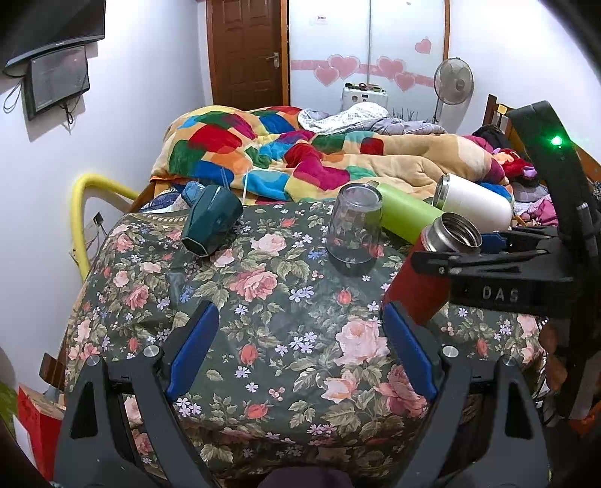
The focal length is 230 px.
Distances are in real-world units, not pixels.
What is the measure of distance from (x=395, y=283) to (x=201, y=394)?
223mm

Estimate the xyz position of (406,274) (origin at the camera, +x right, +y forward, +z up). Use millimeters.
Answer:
(88, 180, -27)

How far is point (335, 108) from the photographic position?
1.868 metres

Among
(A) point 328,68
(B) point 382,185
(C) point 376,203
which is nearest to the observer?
(C) point 376,203

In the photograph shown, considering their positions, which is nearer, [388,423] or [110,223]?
[388,423]

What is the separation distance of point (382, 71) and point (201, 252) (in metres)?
2.196

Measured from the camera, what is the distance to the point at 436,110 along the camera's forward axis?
1506mm

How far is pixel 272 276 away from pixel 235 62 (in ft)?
9.102

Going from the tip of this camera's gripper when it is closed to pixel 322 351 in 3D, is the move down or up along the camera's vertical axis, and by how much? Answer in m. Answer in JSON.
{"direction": "down", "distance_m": 0.077}

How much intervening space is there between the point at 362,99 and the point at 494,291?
1.886 m

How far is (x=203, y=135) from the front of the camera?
64.8 cm

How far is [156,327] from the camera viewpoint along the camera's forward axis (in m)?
0.277

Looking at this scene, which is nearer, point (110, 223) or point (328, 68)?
point (110, 223)

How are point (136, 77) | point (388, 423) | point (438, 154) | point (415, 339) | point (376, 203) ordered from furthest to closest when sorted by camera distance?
point (136, 77) > point (438, 154) > point (376, 203) > point (388, 423) > point (415, 339)

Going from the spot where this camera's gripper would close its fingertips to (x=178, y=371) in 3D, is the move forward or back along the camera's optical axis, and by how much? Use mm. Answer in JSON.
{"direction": "back", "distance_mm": 65}

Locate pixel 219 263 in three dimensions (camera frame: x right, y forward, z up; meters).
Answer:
(-0.113, 0.303, -0.030)

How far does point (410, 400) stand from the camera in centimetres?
17.0

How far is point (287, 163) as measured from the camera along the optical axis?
0.719 meters

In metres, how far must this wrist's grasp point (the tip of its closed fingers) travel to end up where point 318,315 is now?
0.125

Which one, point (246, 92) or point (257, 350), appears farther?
point (246, 92)

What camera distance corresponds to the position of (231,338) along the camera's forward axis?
0.227 metres

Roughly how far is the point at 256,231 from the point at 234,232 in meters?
0.035

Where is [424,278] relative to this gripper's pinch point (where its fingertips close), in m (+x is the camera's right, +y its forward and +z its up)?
(0.096, 0.029, 0.006)

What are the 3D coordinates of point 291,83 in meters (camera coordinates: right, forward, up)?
(-0.088, 1.726, 1.419)

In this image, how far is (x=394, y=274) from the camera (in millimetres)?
281

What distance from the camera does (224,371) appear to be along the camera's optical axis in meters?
0.200

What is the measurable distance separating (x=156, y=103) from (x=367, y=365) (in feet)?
6.810
